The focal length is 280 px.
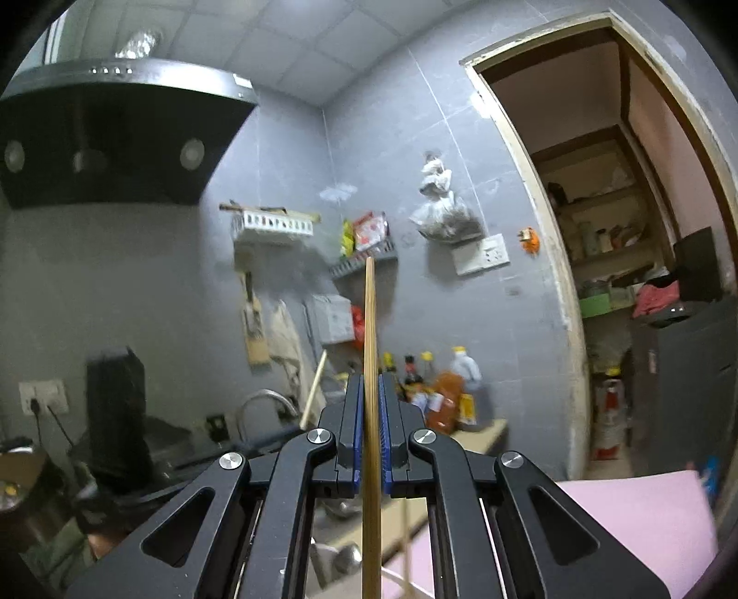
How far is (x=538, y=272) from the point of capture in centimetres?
65.1

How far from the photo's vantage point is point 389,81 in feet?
3.01

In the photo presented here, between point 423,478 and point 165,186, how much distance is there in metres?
0.85

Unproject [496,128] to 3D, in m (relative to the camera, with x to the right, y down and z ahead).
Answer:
(0.397, -0.545, 0.671)

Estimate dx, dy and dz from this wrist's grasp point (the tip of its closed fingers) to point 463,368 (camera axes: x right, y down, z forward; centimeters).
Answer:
(27.0, 13.3, 61.4)

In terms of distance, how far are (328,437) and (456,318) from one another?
0.80 metres

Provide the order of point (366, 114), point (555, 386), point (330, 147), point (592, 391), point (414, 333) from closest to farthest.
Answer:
point (555, 386) < point (414, 333) < point (366, 114) < point (330, 147) < point (592, 391)

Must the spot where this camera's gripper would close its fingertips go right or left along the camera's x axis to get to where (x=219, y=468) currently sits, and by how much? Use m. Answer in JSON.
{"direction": "left", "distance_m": 0.040}

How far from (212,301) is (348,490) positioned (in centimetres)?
78.3

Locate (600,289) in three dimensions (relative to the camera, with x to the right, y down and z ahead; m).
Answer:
(1.470, -0.112, 1.323)

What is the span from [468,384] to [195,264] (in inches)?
32.80

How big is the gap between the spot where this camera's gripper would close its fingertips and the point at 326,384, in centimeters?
83.1

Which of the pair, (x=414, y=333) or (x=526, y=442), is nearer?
(x=526, y=442)

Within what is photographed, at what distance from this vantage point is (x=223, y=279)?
75.3 cm

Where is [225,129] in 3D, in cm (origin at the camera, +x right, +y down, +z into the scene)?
(-30.4, -38.4, 46.7)

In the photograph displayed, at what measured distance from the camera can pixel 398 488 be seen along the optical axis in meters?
0.06

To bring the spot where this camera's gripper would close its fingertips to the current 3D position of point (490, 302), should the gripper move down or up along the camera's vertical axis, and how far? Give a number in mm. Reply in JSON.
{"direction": "up", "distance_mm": 49}

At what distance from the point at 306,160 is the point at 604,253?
1.83 metres

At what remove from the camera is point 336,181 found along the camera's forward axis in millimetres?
1163

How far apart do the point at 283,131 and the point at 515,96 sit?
1.48 m

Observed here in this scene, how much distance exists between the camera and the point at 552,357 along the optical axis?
0.63 meters

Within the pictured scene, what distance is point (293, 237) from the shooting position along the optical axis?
86.3 centimetres

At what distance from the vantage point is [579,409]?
573 mm

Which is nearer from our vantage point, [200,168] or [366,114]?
[200,168]

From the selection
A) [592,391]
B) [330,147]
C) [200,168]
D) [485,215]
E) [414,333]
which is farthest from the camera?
[592,391]

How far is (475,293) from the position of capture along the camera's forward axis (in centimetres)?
78.1

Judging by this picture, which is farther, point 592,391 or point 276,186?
point 592,391
